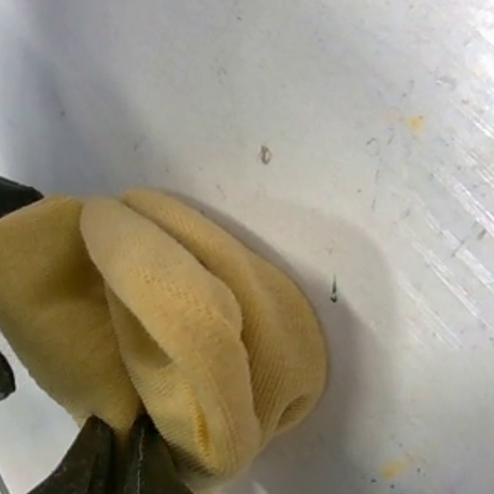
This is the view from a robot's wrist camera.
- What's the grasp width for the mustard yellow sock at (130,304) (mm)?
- 49 millimeters.
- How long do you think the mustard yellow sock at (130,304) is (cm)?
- 7.2 centimeters.
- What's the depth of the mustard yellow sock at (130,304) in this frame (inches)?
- 4.3 inches.
